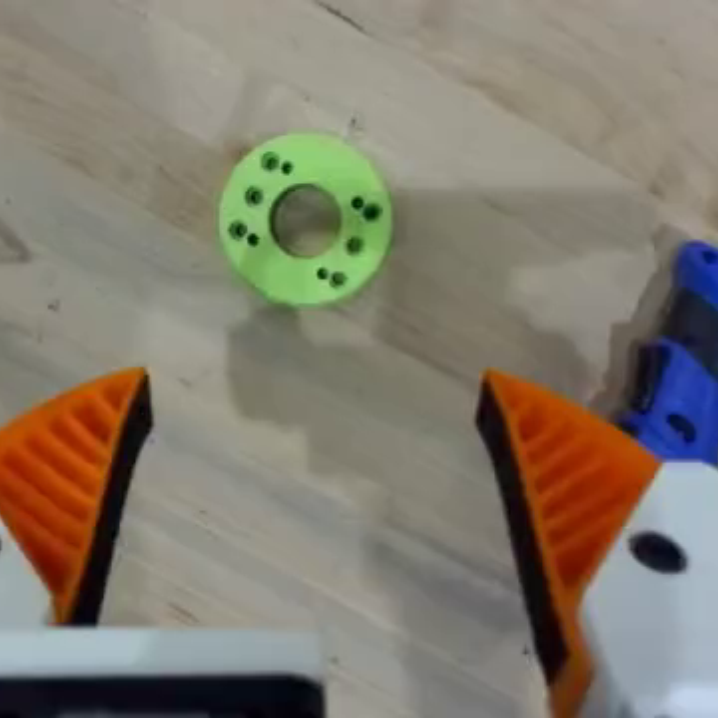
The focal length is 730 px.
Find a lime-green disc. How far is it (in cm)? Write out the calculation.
Pixel: (298, 160)
Opposite edges: (218, 220), (391, 220)
Apparent size = 391 - 218 = 173 px
True size ≈ 9.0 cm
Depth = focal length · true size / apparent size = 730 · 9.0 / 173 = 38.0 cm
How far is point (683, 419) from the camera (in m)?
0.37
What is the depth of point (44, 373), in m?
0.42
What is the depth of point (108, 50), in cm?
38.5
